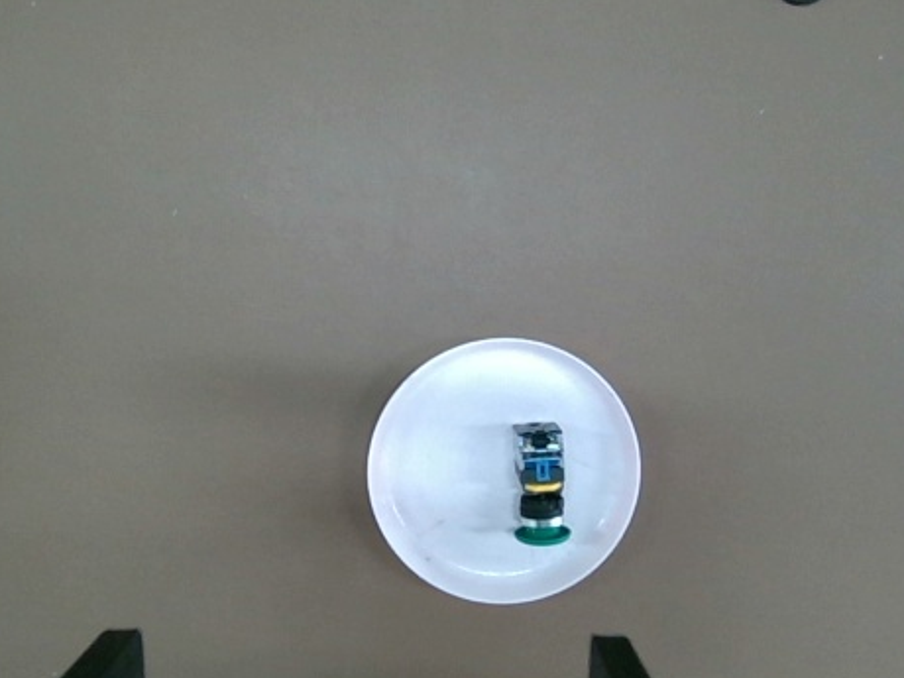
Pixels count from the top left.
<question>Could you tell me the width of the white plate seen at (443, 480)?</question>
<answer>roughly 18.6 centimeters</answer>
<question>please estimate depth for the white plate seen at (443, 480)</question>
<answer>53.3 centimeters from the camera.</answer>
